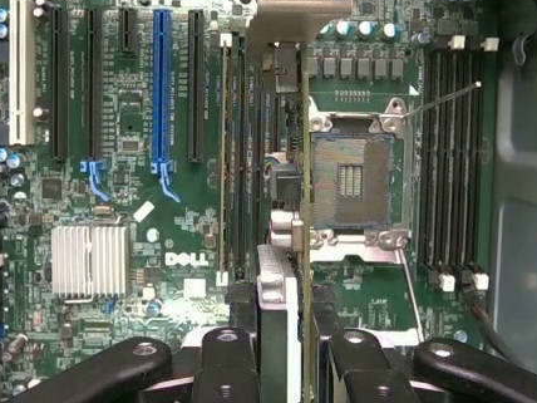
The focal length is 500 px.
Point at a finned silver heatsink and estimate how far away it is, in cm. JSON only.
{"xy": [87, 254], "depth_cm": 29.5}
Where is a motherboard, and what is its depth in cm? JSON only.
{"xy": [143, 142], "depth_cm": 30.0}
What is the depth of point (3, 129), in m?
0.294
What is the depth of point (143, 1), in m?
0.296
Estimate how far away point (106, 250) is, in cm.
29.6
